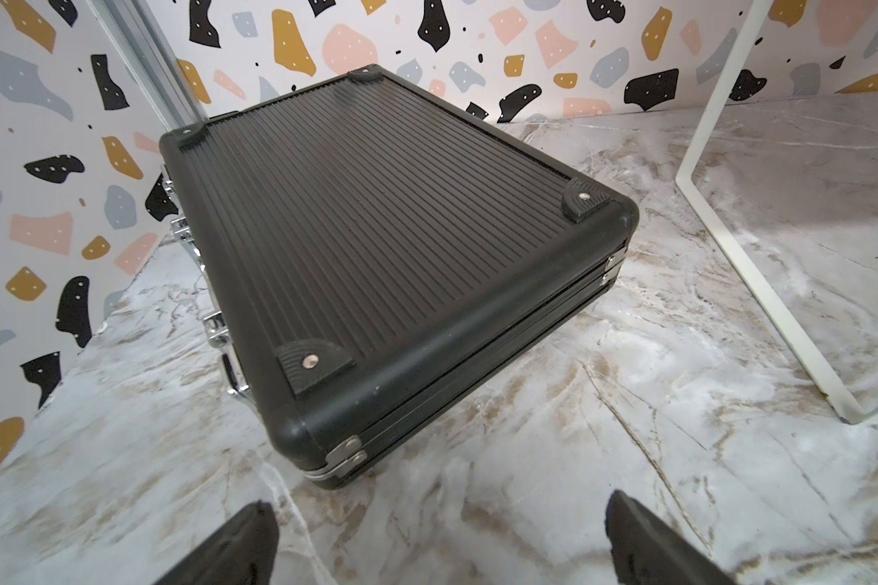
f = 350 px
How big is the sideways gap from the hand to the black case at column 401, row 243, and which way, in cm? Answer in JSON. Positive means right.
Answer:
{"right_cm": -2.0}
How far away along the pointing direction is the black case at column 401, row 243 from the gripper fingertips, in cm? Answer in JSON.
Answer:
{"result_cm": 11.0}
